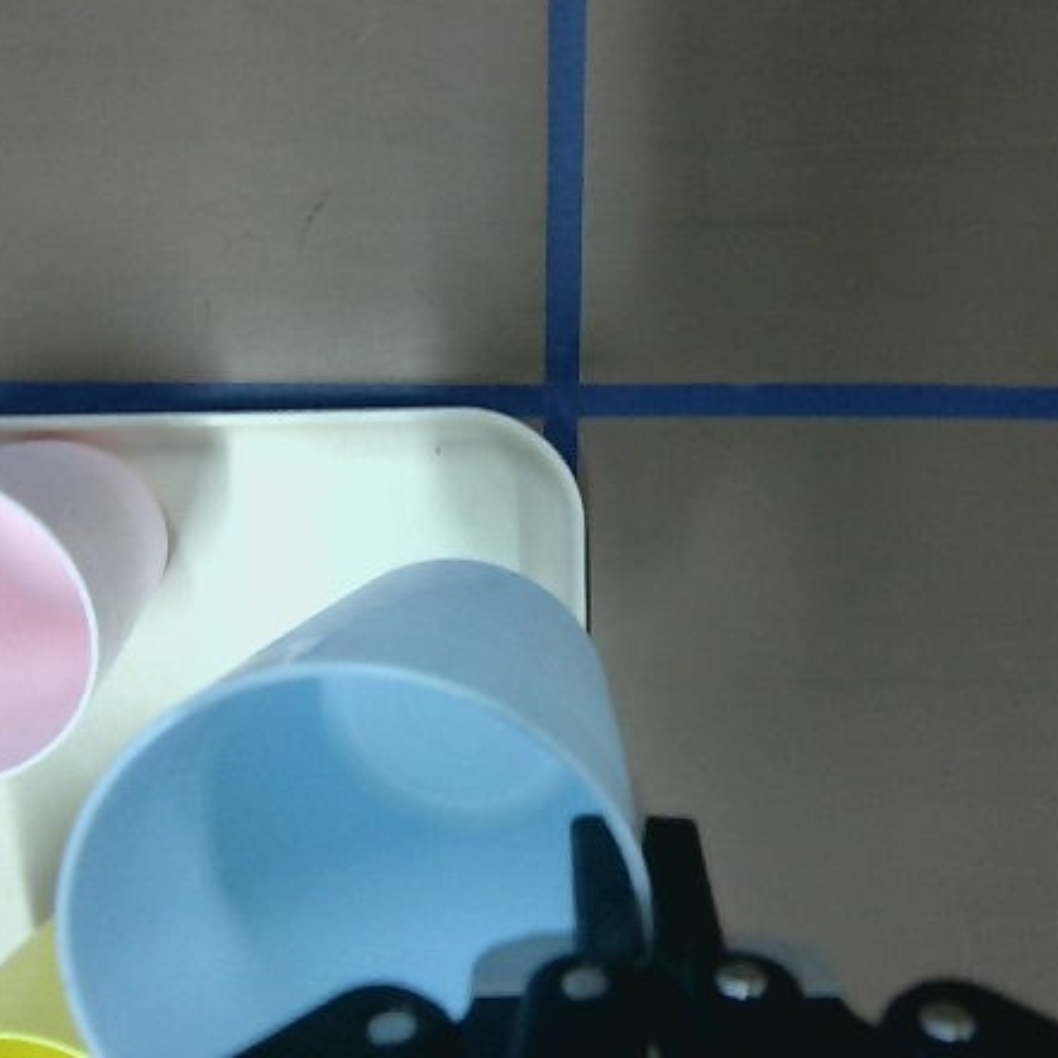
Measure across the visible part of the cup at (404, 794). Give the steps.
Physical span ≈ 7.3 cm
Edge pixels: (66, 857), (621, 755)
Span in pixels = sqrt((621 - 66)^2 + (857 - 755)^2) = 564 px
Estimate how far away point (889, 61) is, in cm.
30.0
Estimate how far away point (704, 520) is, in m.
0.33
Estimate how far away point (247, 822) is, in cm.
18.3
